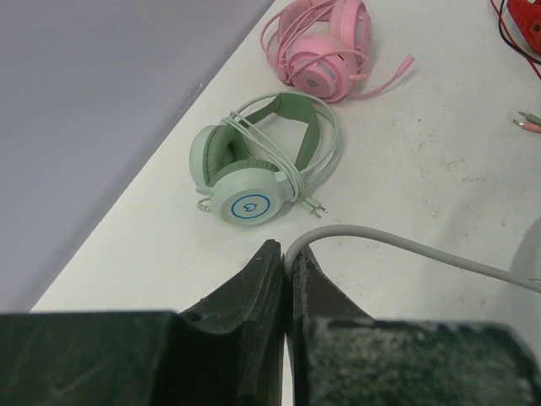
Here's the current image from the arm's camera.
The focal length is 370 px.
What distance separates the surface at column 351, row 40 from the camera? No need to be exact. 20 inches.
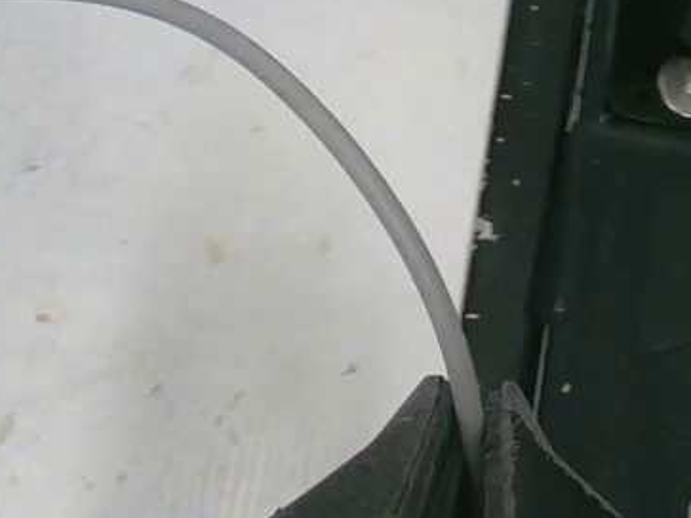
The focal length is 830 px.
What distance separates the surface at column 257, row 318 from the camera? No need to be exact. 13 inches.
